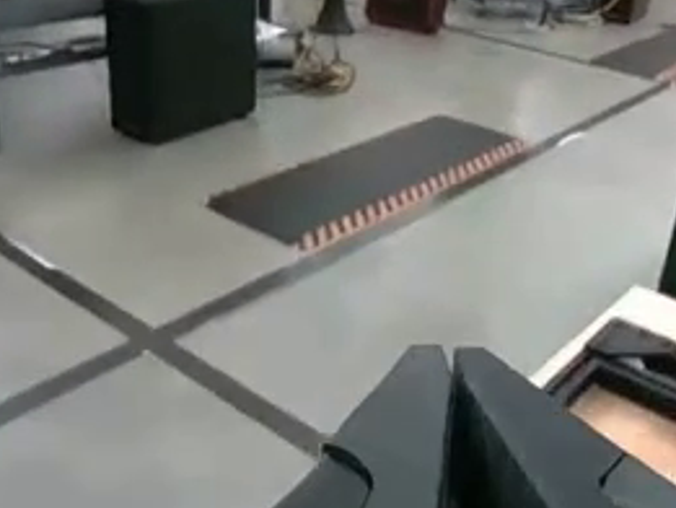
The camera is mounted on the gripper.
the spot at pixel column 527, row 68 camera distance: 4.4m
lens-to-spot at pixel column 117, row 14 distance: 3.2m
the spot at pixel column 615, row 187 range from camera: 3.1m
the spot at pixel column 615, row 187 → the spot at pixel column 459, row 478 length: 3.2m
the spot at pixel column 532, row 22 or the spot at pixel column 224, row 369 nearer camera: The spot at pixel column 224, row 369
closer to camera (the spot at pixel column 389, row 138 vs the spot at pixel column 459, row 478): The spot at pixel column 459, row 478
